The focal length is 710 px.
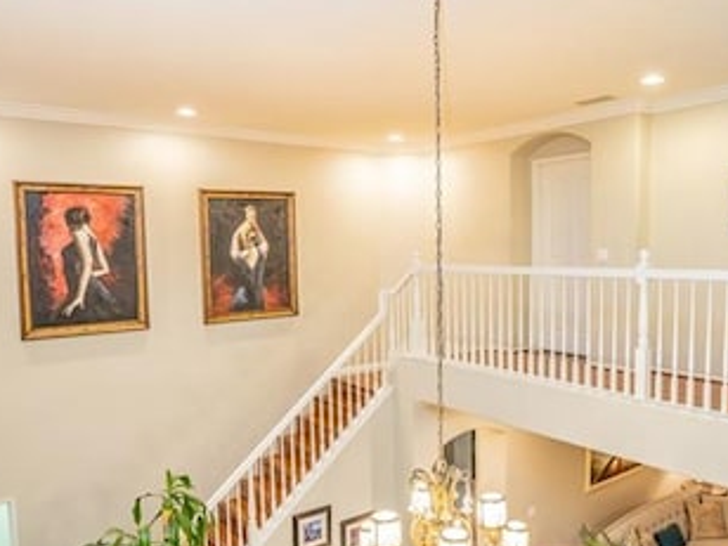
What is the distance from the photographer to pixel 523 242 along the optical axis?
26.0ft

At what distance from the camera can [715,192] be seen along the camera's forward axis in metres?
6.35

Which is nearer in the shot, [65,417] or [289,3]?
[289,3]

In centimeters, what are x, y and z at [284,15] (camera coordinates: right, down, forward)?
(-42, -133, 395)

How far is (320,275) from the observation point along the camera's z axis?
7.77 meters

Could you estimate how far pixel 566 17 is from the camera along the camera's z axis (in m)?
4.16

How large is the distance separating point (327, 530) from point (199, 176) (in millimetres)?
3510

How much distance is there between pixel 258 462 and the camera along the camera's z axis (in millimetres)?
5871

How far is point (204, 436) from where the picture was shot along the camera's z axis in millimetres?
6698

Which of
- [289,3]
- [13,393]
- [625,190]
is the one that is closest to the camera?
[289,3]

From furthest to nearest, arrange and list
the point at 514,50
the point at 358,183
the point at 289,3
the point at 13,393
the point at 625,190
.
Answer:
the point at 358,183 > the point at 625,190 > the point at 13,393 > the point at 514,50 > the point at 289,3

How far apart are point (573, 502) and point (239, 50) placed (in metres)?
6.42

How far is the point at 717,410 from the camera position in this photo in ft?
14.7

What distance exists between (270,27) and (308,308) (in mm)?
3907

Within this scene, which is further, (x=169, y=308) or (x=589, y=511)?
(x=589, y=511)

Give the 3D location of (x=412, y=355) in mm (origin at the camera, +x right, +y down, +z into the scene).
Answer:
(448, 797, 6661)

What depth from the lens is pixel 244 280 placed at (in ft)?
23.3

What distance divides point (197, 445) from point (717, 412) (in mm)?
4480

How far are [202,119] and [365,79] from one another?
1867mm

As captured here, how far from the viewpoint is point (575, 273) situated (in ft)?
17.2

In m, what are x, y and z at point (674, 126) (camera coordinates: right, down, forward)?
(2.74, -1.26, 6.60)

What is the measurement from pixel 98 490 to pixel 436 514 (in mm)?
4074

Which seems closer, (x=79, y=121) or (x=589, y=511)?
(x=79, y=121)
